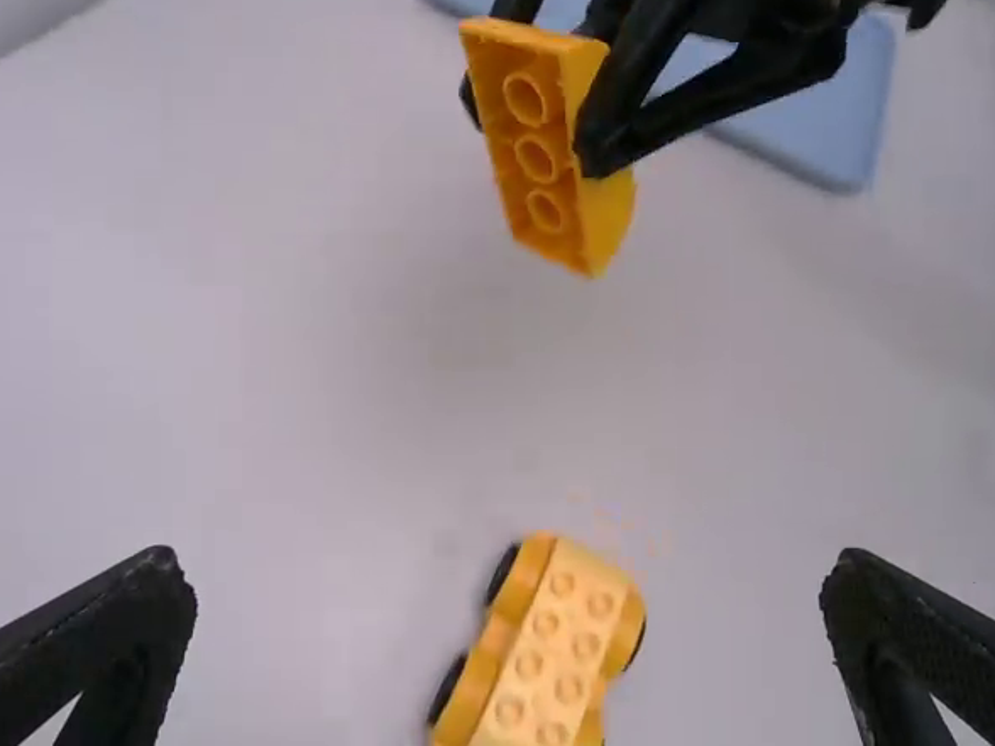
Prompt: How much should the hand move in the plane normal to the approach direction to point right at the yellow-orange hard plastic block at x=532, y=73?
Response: Right by 0.2 in, up by 2.5 in.

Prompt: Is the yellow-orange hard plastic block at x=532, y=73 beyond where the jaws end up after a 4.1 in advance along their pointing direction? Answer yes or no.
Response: No.

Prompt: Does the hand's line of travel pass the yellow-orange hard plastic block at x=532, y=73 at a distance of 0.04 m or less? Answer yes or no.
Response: No.

